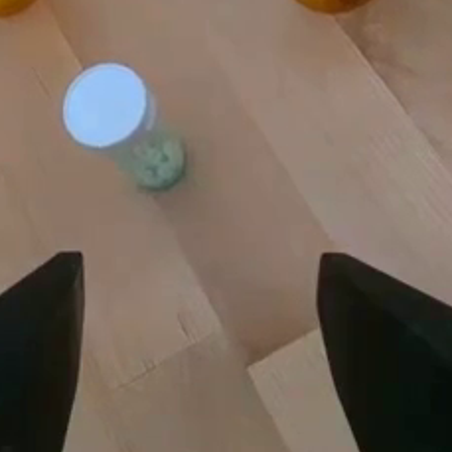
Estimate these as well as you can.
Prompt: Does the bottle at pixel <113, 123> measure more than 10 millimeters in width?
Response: yep

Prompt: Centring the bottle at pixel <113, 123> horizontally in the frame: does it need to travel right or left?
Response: right

